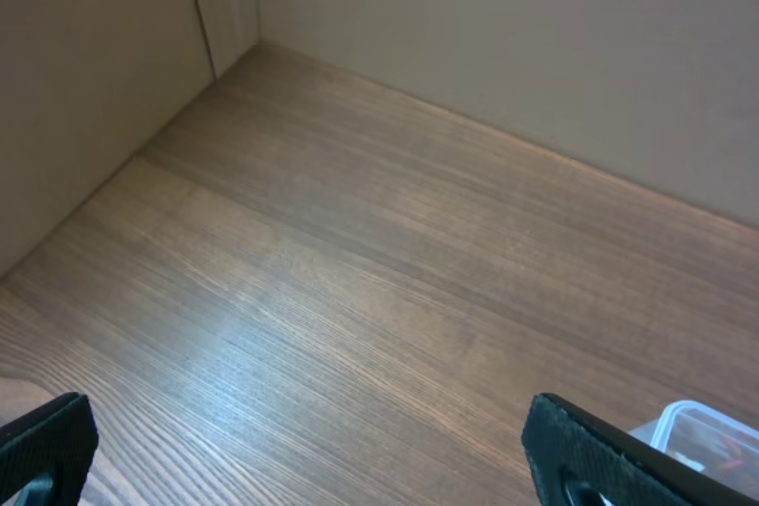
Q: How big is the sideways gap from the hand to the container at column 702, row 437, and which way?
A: Right 29.2 cm.
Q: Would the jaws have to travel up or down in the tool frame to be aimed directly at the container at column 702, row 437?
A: Down.
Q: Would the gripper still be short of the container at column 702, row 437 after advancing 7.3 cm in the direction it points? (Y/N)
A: Y.
